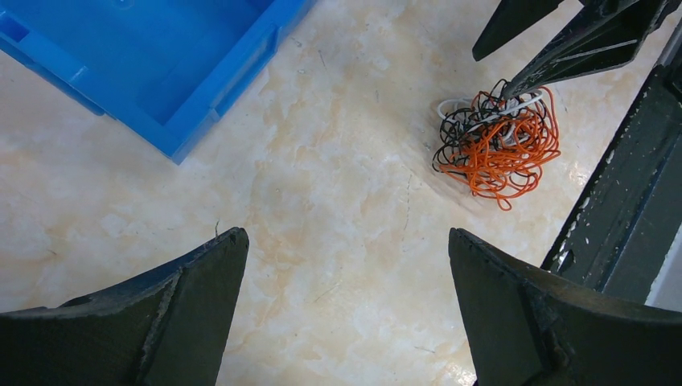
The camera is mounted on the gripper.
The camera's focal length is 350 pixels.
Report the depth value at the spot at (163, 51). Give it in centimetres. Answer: 26.3 cm or so.
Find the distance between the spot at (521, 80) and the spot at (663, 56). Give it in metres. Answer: 0.315 m or so.
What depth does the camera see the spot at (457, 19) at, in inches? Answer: Looks like 13.3 in.
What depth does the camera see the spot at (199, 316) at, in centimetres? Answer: It's about 10.3 cm away.
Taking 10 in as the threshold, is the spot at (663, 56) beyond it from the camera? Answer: Yes
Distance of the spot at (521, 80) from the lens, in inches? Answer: I'd say 9.5 in.
